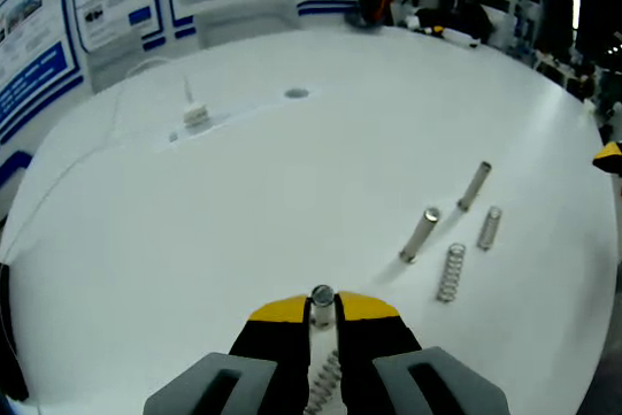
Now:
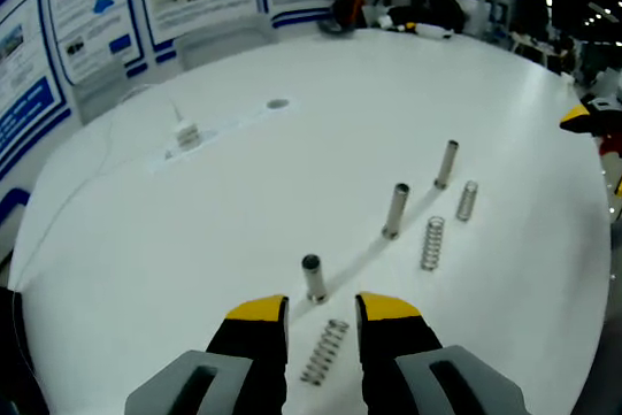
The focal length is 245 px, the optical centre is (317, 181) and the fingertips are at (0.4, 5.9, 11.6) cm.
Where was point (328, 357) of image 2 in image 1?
[333, 381]
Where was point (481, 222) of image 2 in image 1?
[501, 252]
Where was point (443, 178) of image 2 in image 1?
[467, 201]
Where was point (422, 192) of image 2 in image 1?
[445, 214]
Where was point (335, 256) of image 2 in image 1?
[346, 276]
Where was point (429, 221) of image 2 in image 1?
[450, 247]
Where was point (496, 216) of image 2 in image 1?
[515, 247]
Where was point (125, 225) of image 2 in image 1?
[122, 208]
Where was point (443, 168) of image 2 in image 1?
[469, 190]
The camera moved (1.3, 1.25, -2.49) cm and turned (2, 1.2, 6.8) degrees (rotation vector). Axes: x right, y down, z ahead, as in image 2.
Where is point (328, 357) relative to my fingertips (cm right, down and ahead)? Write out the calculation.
Same point in image 1: (333, 381)
Lens distortion: too large to triangulate
Estimated depth ≈ 13.7 cm
Right of the camera ≈ 0.8 cm
Down from the camera ≈ 12.1 cm
Offset = (right, down, depth) − fingertips = (0.8, 12.1, 13.7) − (0.4, 5.9, 11.6) = (0.4, 6.2, 2.1) cm
Between the fingers? no
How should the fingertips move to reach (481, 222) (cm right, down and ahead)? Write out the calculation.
Same point in image 1: (501, 252)
Lens distortion: too large to triangulate
Estimated depth ≈ 20.8 cm
Right of the camera ≈ 16.8 cm
Down from the camera ≈ 4.2 cm
Offset = (right, down, depth) − fingertips = (16.8, 4.2, 20.8) − (0.4, 5.9, 11.6) = (16.4, -1.7, 9.2) cm
Between the fingers? no
